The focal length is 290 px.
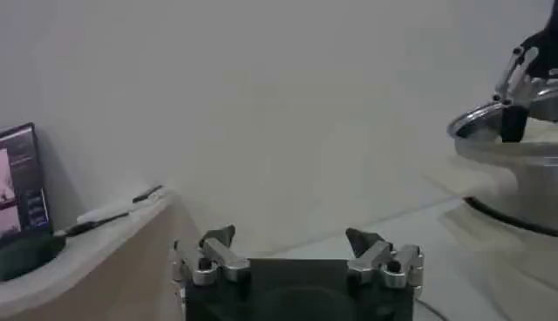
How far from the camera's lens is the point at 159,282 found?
0.674m

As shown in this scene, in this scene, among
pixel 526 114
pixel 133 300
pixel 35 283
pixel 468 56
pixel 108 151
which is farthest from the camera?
pixel 133 300

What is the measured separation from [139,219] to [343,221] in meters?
0.409

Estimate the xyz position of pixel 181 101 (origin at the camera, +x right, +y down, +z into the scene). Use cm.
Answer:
(-19.7, -12.2, 59.4)

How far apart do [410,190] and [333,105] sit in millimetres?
248

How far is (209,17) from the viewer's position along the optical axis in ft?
1.841

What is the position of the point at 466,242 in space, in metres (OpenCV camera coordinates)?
(0.181, 0.077, 0.272)

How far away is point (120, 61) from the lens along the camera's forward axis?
0.584 m

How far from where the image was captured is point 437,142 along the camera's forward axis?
595 mm

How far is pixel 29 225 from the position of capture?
0.591 m

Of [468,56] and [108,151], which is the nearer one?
[468,56]

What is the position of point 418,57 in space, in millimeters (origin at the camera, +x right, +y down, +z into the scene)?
(279, -204, 562)

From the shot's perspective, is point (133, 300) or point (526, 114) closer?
point (526, 114)

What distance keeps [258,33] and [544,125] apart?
466mm

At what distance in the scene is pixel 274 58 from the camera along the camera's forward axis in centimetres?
57.1

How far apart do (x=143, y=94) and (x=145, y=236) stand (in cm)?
31.6

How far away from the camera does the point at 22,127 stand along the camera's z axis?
0.612 metres

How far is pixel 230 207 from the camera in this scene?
2.087ft

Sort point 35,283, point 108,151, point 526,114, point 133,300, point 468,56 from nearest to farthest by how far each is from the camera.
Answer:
1. point 526,114
2. point 35,283
3. point 468,56
4. point 108,151
5. point 133,300

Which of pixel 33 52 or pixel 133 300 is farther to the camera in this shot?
pixel 133 300

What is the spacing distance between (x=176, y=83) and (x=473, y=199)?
21.28 inches

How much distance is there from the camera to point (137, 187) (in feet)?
2.073

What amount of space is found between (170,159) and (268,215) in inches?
9.67
